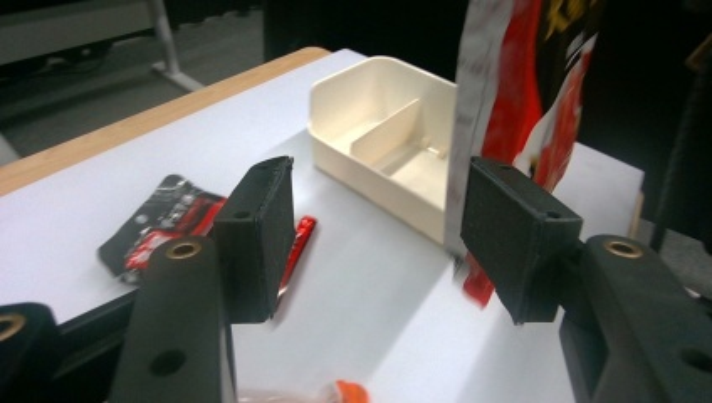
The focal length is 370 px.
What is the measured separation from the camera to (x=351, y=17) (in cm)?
132.3

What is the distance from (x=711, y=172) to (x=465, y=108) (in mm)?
1135

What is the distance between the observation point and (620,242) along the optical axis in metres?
0.072

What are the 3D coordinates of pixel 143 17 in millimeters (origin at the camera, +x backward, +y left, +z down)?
(-1596, 937, -815)

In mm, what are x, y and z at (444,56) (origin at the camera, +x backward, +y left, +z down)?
(-1136, -276, -456)

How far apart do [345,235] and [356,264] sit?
3.5 centimetres

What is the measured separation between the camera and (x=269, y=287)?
83mm

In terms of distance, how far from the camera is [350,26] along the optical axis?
52.89 inches

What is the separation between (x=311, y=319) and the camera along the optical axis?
0.290m

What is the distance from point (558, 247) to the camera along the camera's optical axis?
78mm

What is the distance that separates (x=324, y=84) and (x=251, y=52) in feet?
6.421

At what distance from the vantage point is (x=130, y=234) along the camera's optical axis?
309mm

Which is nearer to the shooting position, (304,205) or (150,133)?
(304,205)

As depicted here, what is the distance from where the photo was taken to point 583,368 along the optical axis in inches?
2.66

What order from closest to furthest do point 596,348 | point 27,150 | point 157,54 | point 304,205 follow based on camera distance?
point 596,348 < point 304,205 < point 27,150 < point 157,54

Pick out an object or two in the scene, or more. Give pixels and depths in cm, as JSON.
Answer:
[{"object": "two-compartment tray", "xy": [378, 138], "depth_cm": 40.7}]

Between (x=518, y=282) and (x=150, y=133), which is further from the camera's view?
(x=150, y=133)

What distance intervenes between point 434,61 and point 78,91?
5.341 feet
